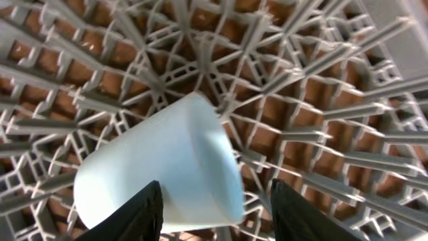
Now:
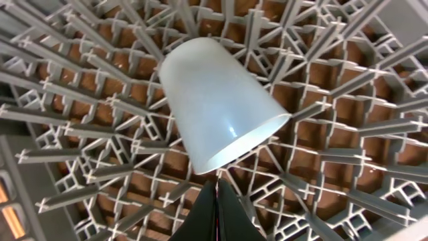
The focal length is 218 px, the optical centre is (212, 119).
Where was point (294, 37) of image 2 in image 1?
[295, 47]
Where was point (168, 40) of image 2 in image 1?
[154, 26]
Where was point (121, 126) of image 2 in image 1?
[85, 120]
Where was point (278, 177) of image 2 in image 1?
[257, 197]
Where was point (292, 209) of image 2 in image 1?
[266, 229]
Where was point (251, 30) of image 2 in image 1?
[253, 34]
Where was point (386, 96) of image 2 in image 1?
[374, 123]
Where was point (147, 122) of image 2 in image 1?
[118, 119]
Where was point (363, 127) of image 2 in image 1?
[349, 154]
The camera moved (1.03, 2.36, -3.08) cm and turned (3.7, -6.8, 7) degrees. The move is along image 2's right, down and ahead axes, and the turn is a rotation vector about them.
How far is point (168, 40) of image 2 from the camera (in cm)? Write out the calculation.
Same point in image 1: (154, 26)
Lens distortion: small
Corrected for the turn = (154, 26) rotated by (-3.7, 6.8, -7) degrees = (173, 50)
Disparity in y = 50 - 40 = 10 px
Pixels from centre = 50 - 119 = -69 px
Depth = (focal length * move down - pixels from centre * move ahead) / disparity = (218 * 2.36 - (-69) * (-3.08)) / 10 = (514.48 - 212.52) / 10 = 301.96 / 10 = 30.2 cm
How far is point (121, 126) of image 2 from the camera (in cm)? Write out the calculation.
Same point in image 1: (85, 120)
Lens distortion: small
Corrected for the turn = (85, 120) rotated by (-3.7, 6.8, -7) degrees = (119, 147)
Disparity in y = 147 - 126 = 21 px
Pixels from centre = 147 - 119 = 28 px
Depth = (focal length * move down - pixels from centre * move ahead) / disparity = (218 * 2.36 - 28 * (-3.08)) / 21 = (514.48 - (-86.24)) / 21 = 600.72 / 21 = 28.6 cm
